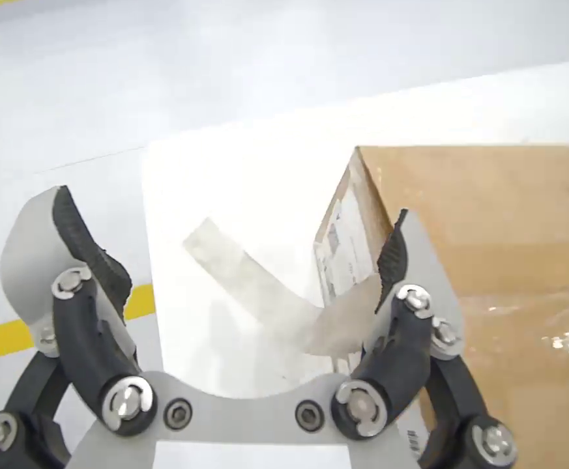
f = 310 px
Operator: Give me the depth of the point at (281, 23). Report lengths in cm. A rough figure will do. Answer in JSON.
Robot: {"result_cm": 167}
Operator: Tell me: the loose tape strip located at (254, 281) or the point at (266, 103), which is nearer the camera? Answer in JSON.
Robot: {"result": "loose tape strip located at (254, 281)"}
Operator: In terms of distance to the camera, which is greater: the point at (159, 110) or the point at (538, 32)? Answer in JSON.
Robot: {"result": "point at (538, 32)"}
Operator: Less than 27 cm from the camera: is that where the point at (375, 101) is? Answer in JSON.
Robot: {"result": false}
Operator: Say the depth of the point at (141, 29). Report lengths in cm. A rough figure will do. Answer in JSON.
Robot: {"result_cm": 158}
